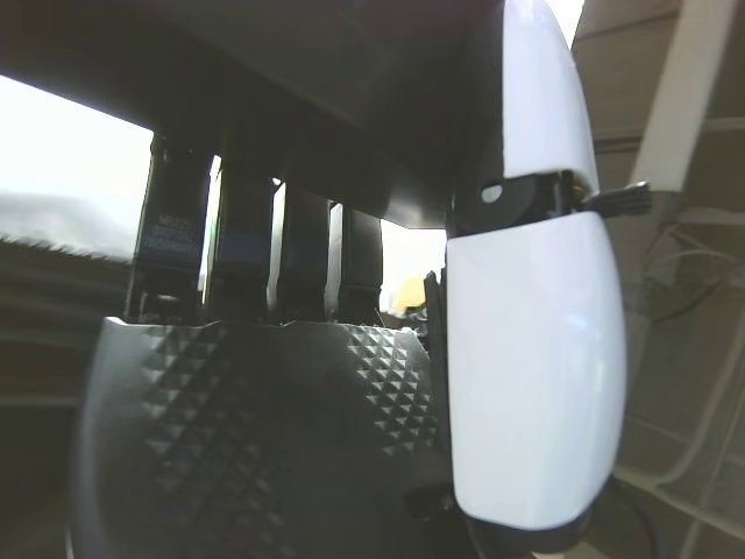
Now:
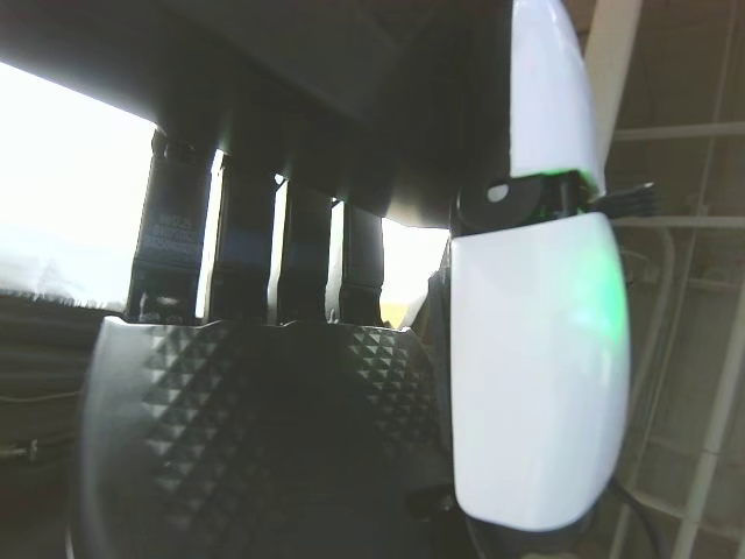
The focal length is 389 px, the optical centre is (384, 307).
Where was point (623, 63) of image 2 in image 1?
[715, 44]
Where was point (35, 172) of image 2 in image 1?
[146, 157]
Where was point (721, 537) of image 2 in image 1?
out of view
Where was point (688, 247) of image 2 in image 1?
out of view
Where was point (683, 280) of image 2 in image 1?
out of view
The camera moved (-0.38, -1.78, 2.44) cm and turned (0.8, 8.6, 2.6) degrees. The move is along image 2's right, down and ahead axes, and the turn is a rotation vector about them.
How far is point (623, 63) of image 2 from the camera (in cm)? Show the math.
Match in image 1: (715, 44)
Lens distortion: too large to triangulate
Depth ≈ 179.5 cm
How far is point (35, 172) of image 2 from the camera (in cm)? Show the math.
Match in image 1: (146, 157)
Lens distortion: too large to triangulate
Depth ≈ 28.6 cm
